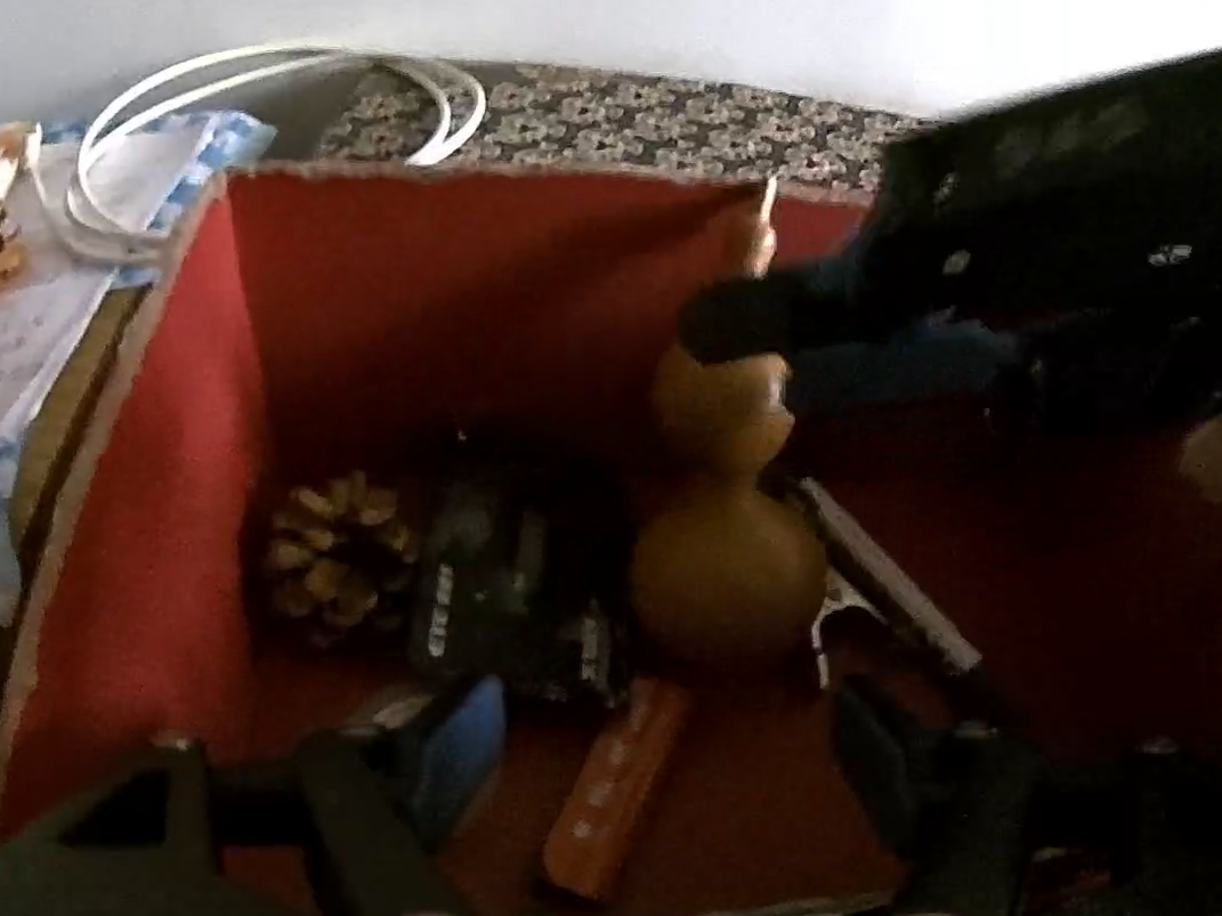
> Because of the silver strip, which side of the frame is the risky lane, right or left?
right
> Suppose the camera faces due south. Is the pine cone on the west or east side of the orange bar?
east
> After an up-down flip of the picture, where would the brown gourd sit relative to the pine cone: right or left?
right
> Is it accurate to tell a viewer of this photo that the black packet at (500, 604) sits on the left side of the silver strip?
yes
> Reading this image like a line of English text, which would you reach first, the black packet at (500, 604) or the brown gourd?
the black packet
